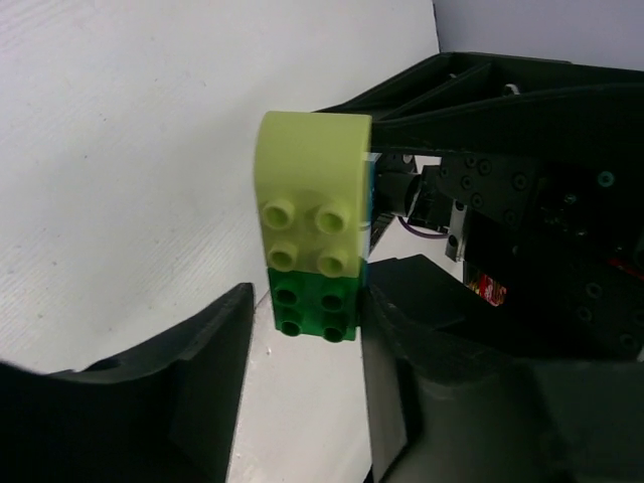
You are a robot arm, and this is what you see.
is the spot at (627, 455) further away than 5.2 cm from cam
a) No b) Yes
a)
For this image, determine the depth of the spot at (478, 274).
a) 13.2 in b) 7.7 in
b)
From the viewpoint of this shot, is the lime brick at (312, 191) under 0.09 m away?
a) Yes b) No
b)
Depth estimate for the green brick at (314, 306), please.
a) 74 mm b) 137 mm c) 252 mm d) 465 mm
b)
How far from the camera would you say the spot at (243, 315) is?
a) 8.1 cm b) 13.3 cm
b)
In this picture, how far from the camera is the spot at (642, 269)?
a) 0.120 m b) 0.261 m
a)
